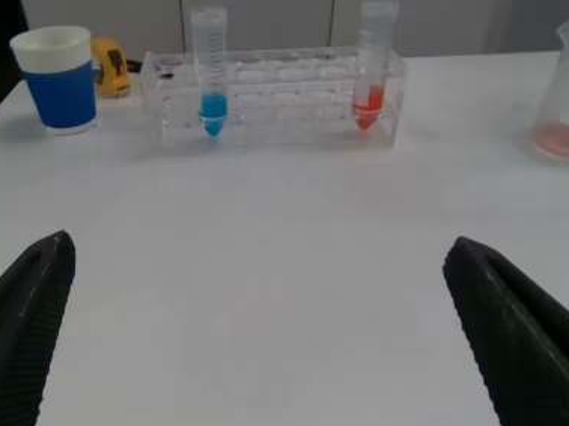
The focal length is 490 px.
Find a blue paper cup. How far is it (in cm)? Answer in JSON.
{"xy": [53, 53], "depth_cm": 45.5}
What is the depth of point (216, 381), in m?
0.271
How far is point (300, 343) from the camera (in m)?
0.288
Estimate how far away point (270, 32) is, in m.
1.288
